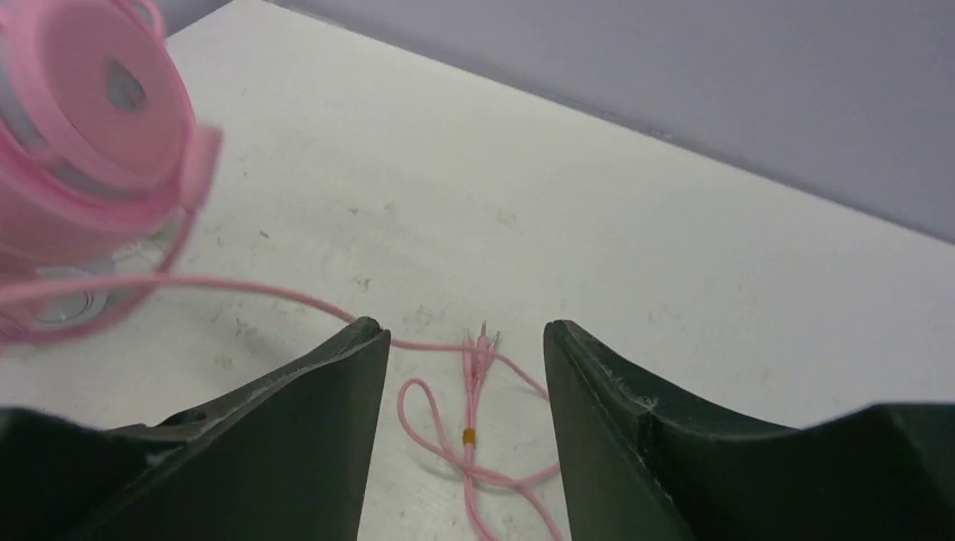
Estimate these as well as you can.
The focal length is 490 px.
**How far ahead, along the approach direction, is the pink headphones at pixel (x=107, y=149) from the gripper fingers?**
The pink headphones at pixel (x=107, y=149) is 5.3 centimetres ahead.

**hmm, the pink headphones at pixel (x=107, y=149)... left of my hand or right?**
Looks like left.

